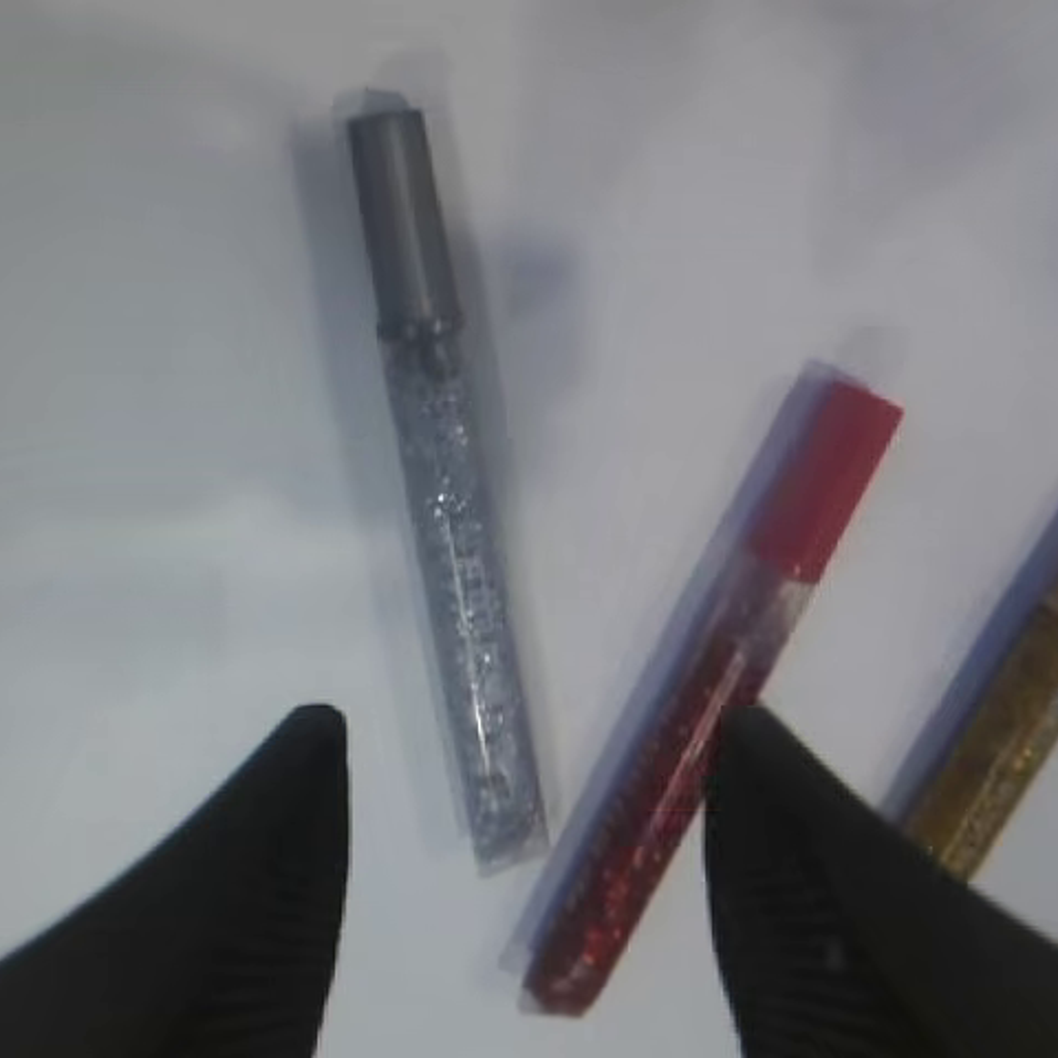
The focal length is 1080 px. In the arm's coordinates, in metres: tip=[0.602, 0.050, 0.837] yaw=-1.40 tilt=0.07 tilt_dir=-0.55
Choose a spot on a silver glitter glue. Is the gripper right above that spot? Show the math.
Silver glitter glue: pixel (446, 497)
Where the gripper would land: (509, 560)
Error right in the picture ≈ -0.010 m
Error up in the picture ≈ 0.012 m
Picture right, in the arm's axes = (cos(yaw), sin(yaw)) = (cos(-1.40), sin(-1.40)) = (0.170, -0.985)
Picture up, in the arm's axes = (-sin(yaw), cos(yaw)) = (0.985, 0.170)
Move = error right × picture right + error up × picture up = -0.010 × (0.170, -0.985) + 0.012 × (0.985, 0.170) = (0.010, 0.012) m
Target = tip + move = (0.602, 0.050) + (0.010, 0.012) = (0.612, 0.062) m
Distance to move = √(0.010² + 0.012²) = 0.016 m
Lined up (within 0.02 m)? 0.016 < 0.02, so yes
